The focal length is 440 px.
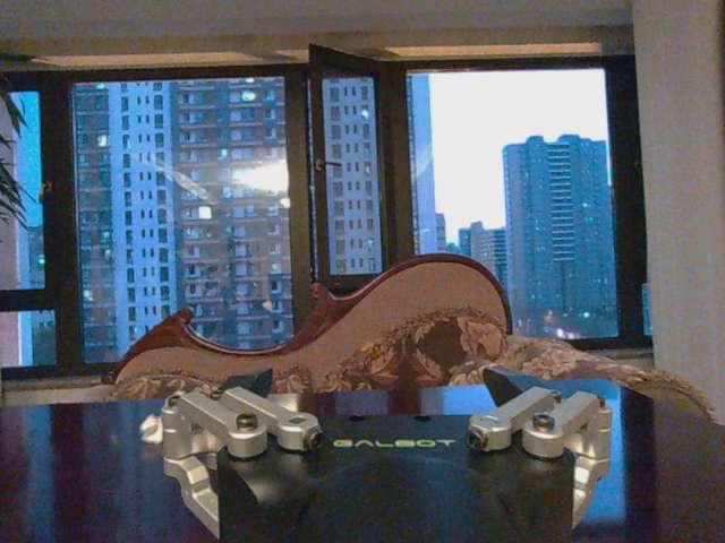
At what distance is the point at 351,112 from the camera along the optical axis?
2535mm

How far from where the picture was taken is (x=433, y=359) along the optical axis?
1505 mm

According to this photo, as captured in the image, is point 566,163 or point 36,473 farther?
point 566,163

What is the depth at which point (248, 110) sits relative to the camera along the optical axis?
2572 mm

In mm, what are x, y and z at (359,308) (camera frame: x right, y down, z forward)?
(7, 140, 1785)

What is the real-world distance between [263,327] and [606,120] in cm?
239.5

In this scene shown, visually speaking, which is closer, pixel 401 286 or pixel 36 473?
pixel 36 473

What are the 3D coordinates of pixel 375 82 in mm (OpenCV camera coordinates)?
(101, -1106, 2548)

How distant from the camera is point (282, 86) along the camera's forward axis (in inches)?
101.67

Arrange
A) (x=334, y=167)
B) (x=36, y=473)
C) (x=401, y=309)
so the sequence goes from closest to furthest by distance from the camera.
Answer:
(x=36, y=473) < (x=401, y=309) < (x=334, y=167)

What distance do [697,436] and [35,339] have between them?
3009 mm

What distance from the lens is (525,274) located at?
2634 mm

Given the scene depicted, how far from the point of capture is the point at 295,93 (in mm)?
2575

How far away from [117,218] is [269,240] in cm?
87.6

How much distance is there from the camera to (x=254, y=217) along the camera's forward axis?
2576 millimetres

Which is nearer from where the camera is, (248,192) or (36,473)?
(36,473)

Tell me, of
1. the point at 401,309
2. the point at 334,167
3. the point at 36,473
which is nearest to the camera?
the point at 36,473

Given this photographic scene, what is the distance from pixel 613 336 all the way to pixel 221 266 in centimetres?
237.4

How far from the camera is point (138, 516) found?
31.8cm

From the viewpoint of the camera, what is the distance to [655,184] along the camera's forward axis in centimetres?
191.3

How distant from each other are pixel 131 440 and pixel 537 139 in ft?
8.912

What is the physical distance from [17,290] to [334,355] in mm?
2004

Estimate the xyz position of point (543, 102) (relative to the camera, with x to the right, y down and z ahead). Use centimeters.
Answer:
(110.8, -102.7, 263.9)
